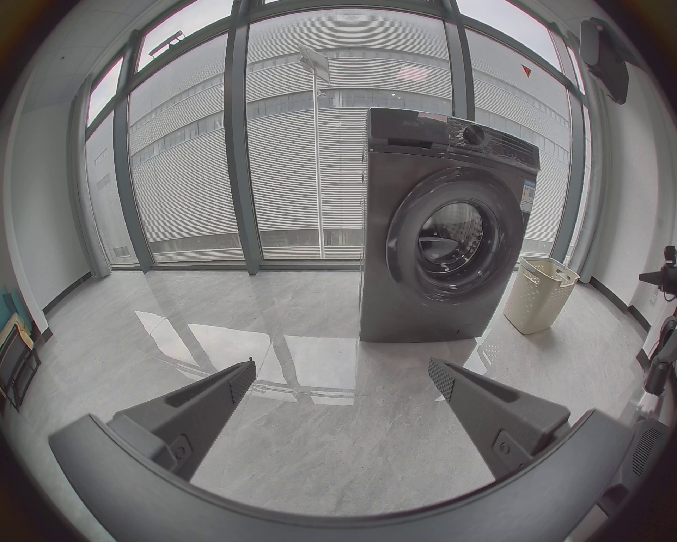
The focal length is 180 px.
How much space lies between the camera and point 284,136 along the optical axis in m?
1.012

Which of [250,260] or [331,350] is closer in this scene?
[331,350]

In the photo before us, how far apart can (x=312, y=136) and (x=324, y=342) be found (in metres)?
1.202

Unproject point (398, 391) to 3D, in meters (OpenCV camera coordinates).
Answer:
(0.219, 0.431, 0.564)

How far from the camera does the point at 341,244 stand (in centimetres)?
136.6

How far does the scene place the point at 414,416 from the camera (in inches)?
18.75

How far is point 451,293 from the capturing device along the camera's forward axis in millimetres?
605

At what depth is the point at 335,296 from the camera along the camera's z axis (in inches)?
42.92

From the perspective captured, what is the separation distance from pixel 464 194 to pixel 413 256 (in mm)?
244

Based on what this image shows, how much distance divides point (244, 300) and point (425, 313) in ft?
3.305

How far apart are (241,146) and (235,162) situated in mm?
137

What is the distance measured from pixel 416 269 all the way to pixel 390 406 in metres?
0.473

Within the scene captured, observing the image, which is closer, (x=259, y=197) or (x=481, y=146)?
(x=481, y=146)

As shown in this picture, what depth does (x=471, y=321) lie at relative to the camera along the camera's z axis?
2.177 ft

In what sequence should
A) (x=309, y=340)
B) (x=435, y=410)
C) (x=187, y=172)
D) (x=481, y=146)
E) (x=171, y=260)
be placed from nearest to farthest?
(x=481, y=146) < (x=435, y=410) < (x=309, y=340) < (x=187, y=172) < (x=171, y=260)

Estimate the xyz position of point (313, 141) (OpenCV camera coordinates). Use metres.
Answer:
(-0.150, -0.829, 1.026)

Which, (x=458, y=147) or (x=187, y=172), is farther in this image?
(x=187, y=172)

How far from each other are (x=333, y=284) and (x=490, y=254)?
0.900 m

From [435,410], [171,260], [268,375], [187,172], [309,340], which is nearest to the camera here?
[435,410]

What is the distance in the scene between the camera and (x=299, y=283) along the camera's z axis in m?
1.234

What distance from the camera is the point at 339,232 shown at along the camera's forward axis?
1.321 meters

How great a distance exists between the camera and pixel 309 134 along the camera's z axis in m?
1.003

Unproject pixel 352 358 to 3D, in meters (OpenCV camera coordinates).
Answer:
(0.063, 0.359, 0.705)
